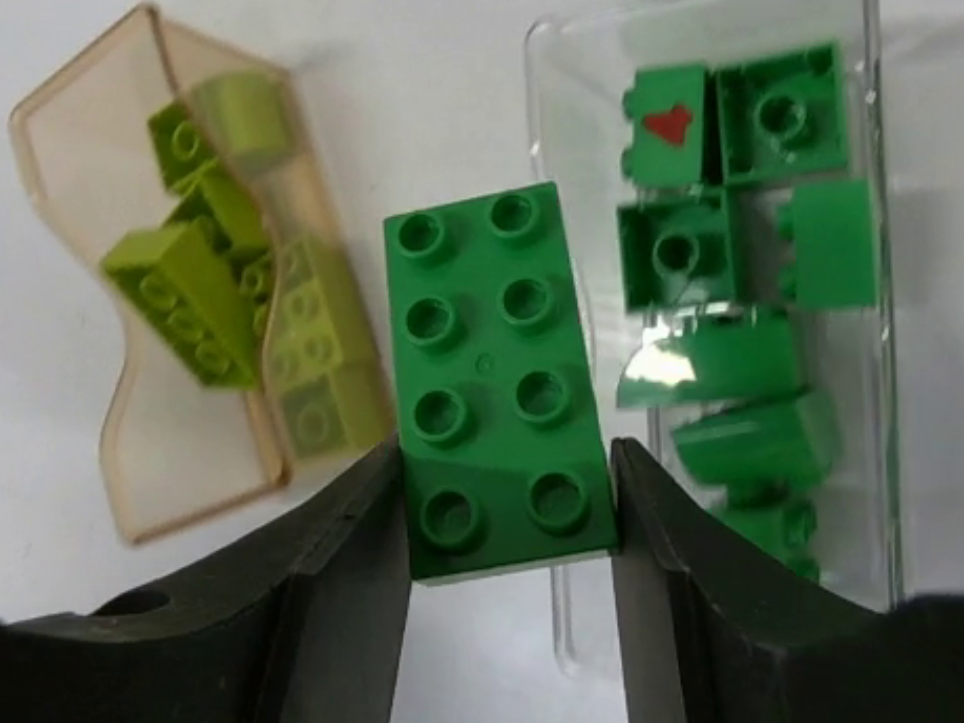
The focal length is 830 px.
Question: How far is the fingertip position from the green eight-stud brick at (486, 358)? Give it in centimeters.
Answer: about 2.1 centimetres

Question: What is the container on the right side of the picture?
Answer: It's a clear, see-through plastic bin with rounded corners.

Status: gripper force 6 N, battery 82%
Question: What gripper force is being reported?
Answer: 6 N

Question: Left or right of the gripper: the orange-tan bin at (76, 190)?
Answer: left

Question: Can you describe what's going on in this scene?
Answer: A gripper with two dark fingers is holding a green toy brick above a pale surface. Behind it are two see-through containers, a tinted one with yellow-green bricks and a clear one with darker green bricks.

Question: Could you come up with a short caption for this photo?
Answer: A gripper lifts a green toy brick between two bins of blocks sorted by shade.

